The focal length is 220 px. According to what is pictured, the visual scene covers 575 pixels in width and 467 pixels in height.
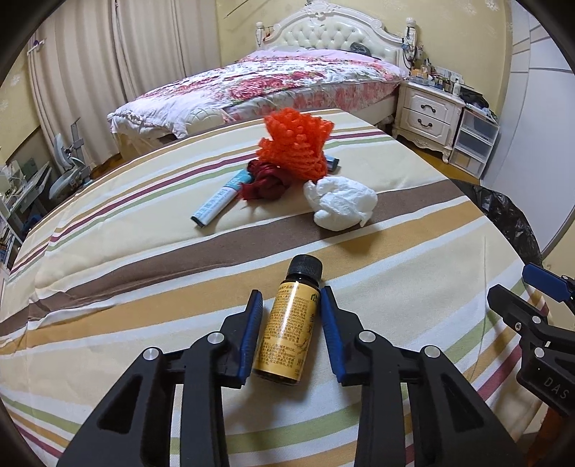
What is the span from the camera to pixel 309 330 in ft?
0.339

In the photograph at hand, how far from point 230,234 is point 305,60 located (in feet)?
5.926

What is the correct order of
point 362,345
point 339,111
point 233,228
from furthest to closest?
point 339,111, point 233,228, point 362,345

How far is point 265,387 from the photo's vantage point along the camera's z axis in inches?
3.78

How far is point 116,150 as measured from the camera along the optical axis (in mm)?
1814

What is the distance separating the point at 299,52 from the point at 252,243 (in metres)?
2.247

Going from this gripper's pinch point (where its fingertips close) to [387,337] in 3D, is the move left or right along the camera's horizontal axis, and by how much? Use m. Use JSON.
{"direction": "right", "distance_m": 0.055}

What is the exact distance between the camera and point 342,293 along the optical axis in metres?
0.128

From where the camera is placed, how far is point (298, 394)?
9.3 centimetres

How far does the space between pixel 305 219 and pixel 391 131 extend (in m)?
1.847

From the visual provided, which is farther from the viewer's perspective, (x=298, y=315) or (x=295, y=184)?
(x=295, y=184)

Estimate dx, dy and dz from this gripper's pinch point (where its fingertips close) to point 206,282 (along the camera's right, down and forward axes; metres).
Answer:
(-0.056, -0.007, 0.007)

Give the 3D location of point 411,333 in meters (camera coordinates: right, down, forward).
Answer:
(0.071, 0.054, 0.107)

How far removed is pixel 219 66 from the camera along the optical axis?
2239 millimetres

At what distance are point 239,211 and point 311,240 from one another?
66mm

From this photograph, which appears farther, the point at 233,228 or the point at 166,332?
the point at 233,228

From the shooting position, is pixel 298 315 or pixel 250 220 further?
pixel 250 220

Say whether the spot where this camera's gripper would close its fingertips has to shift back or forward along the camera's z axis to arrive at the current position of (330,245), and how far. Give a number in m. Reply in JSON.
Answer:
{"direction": "forward", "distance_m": 0.021}

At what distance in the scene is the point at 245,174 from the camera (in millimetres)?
208

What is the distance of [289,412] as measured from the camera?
0.283 ft

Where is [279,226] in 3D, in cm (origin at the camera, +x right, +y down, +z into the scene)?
(-0.8, -1.1, 16.6)

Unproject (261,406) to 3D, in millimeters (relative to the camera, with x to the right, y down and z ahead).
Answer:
(-15, 85, 89)

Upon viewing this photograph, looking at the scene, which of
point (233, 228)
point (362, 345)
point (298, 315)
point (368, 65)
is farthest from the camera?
point (368, 65)

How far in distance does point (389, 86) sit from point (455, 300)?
61.13 inches

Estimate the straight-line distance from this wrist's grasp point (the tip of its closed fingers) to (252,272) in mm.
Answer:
30

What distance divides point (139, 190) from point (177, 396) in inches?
9.37

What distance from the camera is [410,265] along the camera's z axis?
0.445 ft
